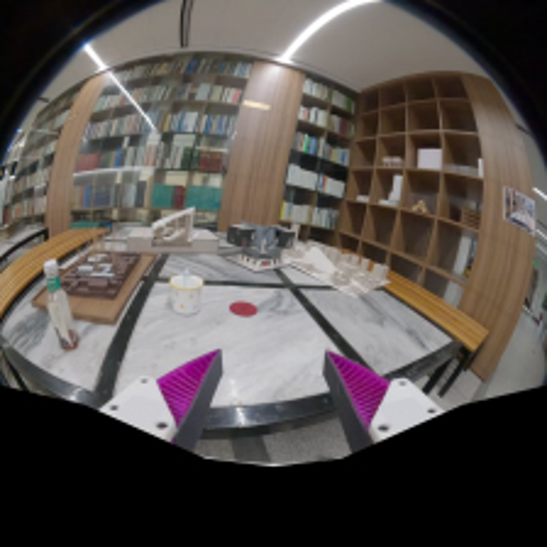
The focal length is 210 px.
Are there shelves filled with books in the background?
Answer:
Yes, there are shelves full of books behind the table.
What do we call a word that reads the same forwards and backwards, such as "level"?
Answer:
A word that reads the same in both directions is called a palindrome.
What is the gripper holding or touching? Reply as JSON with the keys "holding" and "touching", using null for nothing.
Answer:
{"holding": null, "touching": null}
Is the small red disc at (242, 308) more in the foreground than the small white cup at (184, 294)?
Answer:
no
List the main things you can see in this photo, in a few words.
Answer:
Marbled table, cup, bottle, red disc, architectural-looking models, bookshelves, benches, gripper jaws.
